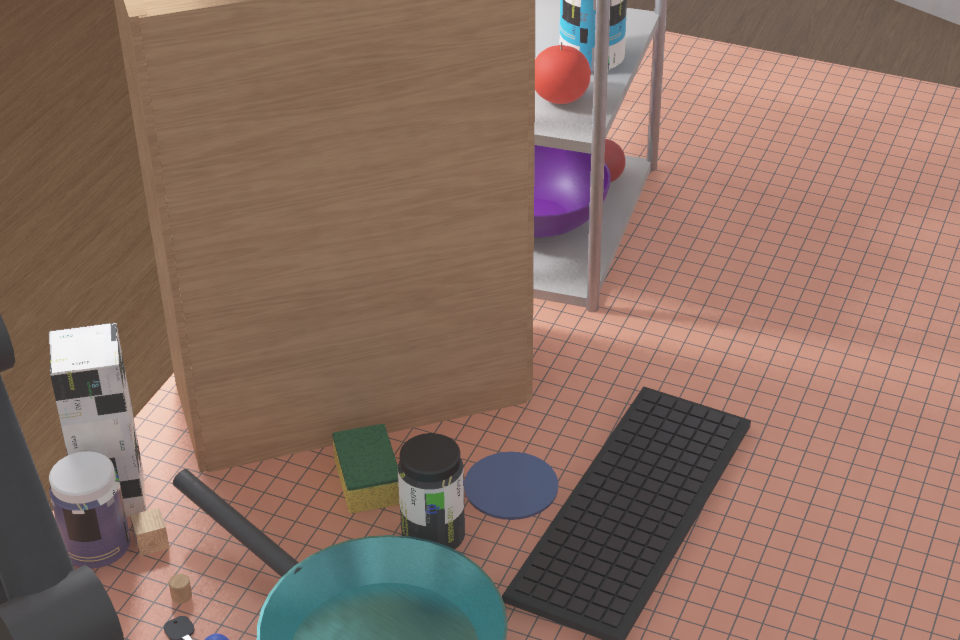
quick q: the jar at pixel <89, 509> under 9 ft from the cam? (yes/no)
=> yes
Give me the depth of the spot at pixel <446, 481>. Use feet. Just the number.
=> 5.7
Would the box at pixel <97, 403> be more than 3.1 ft from the camera in this shot? (yes/no)
=> yes
depth of the sponge at pixel <366, 468>
Use feet. Just the number.
=> 6.0
Could you check which is nearer to the camera, the spot at pixel <112, 86> or the spot at pixel <810, 433>?
=> spot at pixel <810, 433>
Which lies at the greater depth: the spot at pixel <437, 14> or the spot at pixel <574, 285>?
=> spot at pixel <574, 285>
What distance separates the sponge at pixel <366, 468> from the keyboard at pixel <627, 515> in feet? Just the number.
=> 0.9
camera to the keyboard at pixel <627, 515> distance pls
Use feet. Just the number.
=> 5.9
